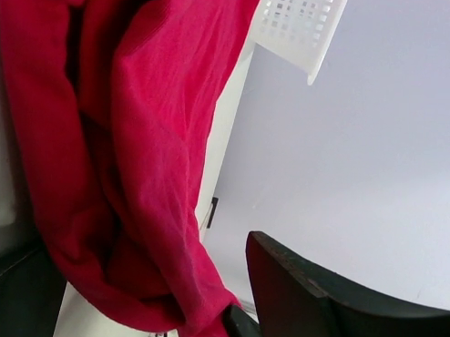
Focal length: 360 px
Is the basket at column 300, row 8 on the left or right of the gripper as seen in the photo? Right!
find the forward offset of the basket from the fingertips along the tool axis
Roughly is fine. About 36 centimeters.
